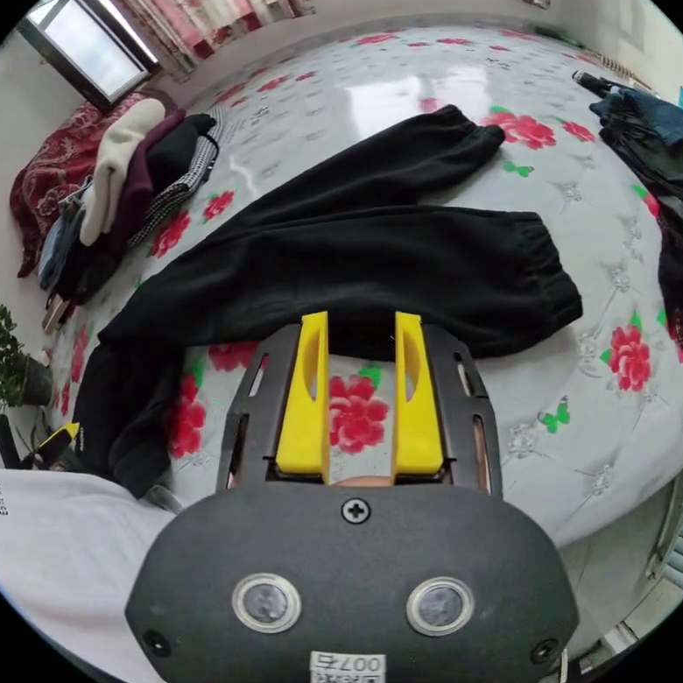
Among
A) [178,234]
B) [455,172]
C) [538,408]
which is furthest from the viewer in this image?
[178,234]

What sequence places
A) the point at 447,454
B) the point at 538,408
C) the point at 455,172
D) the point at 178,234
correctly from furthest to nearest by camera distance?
the point at 178,234
the point at 455,172
the point at 538,408
the point at 447,454

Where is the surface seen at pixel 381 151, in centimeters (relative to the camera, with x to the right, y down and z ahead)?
(5.2, -25.4, 26.8)

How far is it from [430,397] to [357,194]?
0.881ft

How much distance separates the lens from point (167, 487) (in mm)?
276

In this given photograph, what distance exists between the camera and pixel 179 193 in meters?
0.423

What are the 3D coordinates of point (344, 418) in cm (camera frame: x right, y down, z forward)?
(0.3, 7.2, 22.6)

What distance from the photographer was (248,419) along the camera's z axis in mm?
75

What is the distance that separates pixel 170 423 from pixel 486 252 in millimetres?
443

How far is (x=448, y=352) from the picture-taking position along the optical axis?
9.1 centimetres

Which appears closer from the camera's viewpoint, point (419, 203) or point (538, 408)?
point (538, 408)

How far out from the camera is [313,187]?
0.280 metres

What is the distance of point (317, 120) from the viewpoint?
1.269 ft

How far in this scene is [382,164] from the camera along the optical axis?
0.272 metres

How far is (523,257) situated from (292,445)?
24.5 cm

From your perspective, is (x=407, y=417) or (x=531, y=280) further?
(x=531, y=280)

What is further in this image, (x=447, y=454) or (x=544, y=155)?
(x=544, y=155)

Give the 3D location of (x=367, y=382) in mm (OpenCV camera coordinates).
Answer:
(24, 38, 228)

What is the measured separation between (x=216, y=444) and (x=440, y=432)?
0.284m

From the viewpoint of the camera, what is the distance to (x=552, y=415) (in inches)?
6.58

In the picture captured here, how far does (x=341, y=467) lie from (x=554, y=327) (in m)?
0.234

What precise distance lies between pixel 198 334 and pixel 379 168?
1.018 ft

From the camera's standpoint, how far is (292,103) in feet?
1.497
